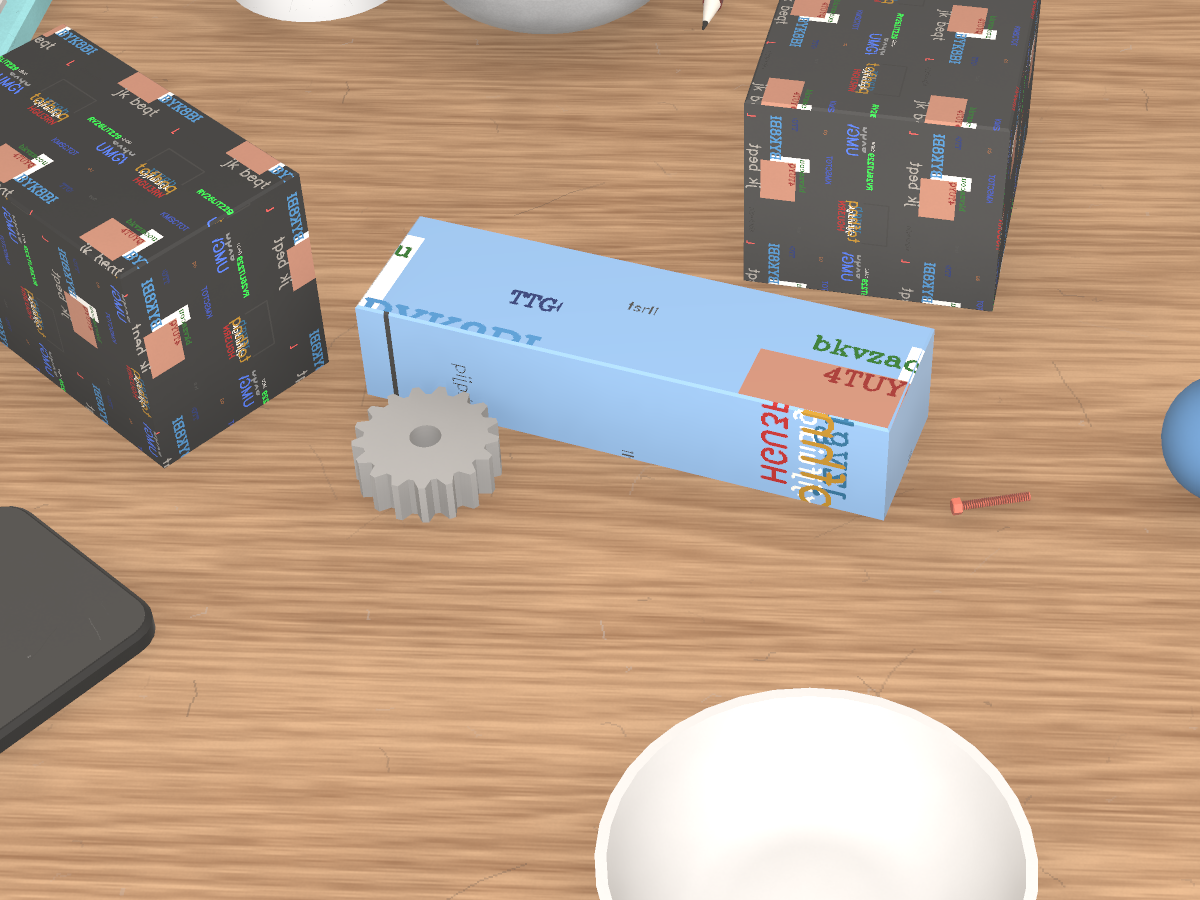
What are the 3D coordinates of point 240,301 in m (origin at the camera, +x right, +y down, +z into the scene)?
(-0.112, -0.046, 0.738)

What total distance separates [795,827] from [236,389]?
24.0 cm

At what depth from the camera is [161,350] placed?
2.373 ft

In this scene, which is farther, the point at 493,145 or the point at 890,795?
the point at 493,145

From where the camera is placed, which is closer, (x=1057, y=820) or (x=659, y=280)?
(x=1057, y=820)

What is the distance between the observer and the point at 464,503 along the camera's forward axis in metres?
0.733

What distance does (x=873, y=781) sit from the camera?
2.085ft

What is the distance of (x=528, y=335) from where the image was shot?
2.401ft

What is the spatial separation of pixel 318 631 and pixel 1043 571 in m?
0.215

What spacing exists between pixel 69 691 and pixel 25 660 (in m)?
0.017

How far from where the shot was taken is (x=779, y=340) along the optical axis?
0.726m

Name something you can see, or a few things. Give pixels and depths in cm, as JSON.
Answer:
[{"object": "bolt", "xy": [986, 502], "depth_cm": 72.1}]

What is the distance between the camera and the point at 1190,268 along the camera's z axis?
0.802m

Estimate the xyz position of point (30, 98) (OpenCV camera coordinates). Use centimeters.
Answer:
(-18.3, -11.3, 76.3)

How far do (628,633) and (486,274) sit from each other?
13.3cm

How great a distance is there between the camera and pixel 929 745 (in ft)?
2.058

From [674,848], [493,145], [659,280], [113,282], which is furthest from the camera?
[493,145]

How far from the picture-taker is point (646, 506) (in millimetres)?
731
